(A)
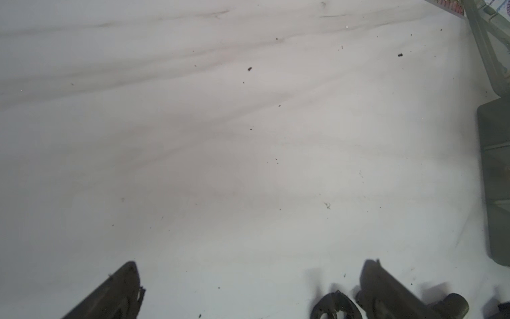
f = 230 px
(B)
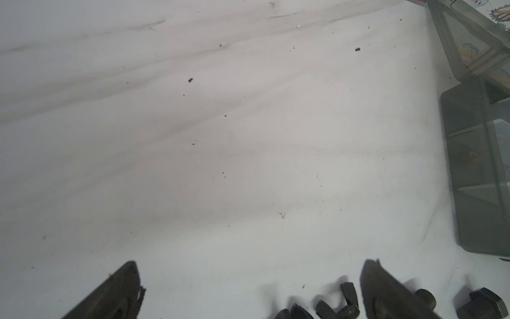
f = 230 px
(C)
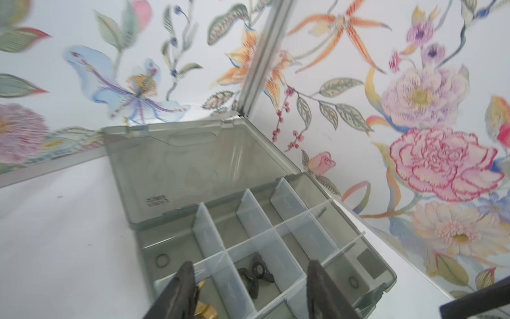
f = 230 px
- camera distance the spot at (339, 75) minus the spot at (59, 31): 21.9 cm.
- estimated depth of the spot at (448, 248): 45.7 cm.
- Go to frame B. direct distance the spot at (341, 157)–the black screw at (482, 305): 19.0 cm.
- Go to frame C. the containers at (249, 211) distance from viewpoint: 31.9 cm.
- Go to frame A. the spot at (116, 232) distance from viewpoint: 13.3 cm.
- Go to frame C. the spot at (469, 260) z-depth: 44.1 cm.
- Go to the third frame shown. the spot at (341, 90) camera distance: 48.0 cm.
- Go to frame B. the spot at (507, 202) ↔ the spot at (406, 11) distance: 26.9 cm.
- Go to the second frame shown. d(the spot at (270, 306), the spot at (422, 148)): 24.4 cm.
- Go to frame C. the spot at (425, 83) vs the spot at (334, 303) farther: The spot at (425, 83).
